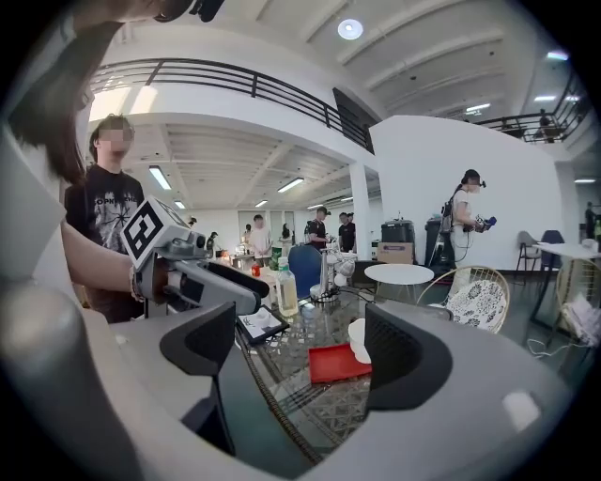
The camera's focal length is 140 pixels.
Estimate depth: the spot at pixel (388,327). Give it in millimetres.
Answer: That's 57 millimetres.
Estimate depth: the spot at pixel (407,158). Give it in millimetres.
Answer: That's 2430 millimetres.
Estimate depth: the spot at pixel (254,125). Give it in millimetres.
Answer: That's 1455 millimetres.
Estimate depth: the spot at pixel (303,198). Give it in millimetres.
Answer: That's 5657 millimetres.
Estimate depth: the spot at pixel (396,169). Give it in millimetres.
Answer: That's 2675 millimetres.
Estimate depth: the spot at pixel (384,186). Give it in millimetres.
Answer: That's 2992 millimetres.
